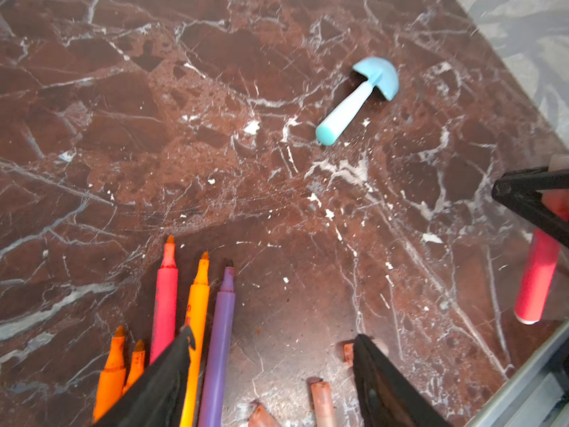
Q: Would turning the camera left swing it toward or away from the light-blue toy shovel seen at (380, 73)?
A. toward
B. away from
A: B.
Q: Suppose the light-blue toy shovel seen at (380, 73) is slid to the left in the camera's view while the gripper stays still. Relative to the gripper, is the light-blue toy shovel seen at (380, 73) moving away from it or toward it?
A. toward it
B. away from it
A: A.
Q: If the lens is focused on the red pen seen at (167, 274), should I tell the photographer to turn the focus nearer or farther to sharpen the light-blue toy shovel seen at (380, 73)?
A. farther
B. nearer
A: A.
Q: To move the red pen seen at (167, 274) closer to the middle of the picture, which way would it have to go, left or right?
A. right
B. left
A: A.
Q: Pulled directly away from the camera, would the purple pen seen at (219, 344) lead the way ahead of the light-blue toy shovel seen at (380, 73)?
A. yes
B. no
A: B.
